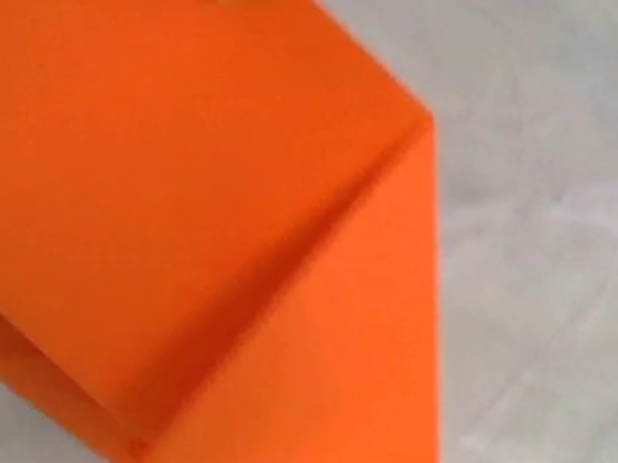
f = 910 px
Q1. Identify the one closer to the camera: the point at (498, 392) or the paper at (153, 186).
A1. paper at (153, 186)

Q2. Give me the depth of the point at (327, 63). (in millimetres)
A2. 195

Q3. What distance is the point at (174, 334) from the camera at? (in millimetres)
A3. 187

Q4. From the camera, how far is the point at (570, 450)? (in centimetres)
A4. 26.5

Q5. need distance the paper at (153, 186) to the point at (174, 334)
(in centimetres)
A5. 3.1

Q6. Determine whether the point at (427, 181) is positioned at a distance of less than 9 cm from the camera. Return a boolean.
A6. False

